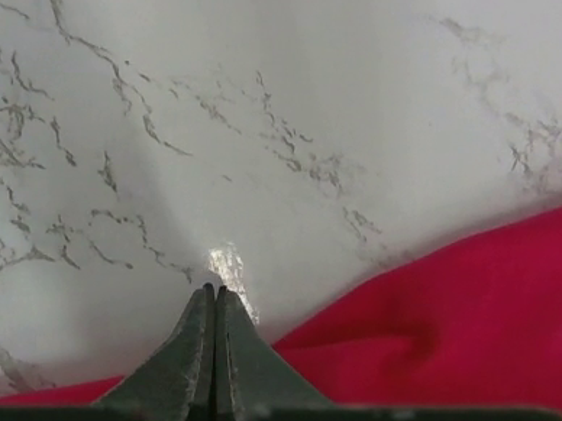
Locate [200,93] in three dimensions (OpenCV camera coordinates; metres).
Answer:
(-0.021, -0.030, 0.147)

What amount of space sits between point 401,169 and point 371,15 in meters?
0.04

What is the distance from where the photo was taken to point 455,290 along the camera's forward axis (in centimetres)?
15.8

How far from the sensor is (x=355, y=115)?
0.526 feet

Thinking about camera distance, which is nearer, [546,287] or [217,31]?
[217,31]

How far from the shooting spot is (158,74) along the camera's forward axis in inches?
5.63

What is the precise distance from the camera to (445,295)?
0.16 meters

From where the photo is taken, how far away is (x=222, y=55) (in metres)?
0.15

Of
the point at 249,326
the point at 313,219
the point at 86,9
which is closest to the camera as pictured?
the point at 249,326

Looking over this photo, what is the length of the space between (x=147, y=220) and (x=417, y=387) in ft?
0.28

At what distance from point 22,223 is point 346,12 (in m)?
0.10

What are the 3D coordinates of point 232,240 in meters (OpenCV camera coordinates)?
(-0.013, 0.008, 0.153)

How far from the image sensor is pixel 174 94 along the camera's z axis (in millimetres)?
145

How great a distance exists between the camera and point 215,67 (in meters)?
0.15

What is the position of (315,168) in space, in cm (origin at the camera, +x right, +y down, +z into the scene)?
(0.9, -1.1, 15.8)

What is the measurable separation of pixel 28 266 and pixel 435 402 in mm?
115

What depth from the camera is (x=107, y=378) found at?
0.476ft

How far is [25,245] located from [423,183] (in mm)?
111

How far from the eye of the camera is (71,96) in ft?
0.45

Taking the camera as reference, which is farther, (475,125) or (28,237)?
(475,125)

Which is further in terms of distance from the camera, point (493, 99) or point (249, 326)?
point (493, 99)

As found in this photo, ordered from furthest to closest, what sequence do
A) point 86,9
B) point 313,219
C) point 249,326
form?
point 313,219
point 86,9
point 249,326

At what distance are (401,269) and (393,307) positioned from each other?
0.01m
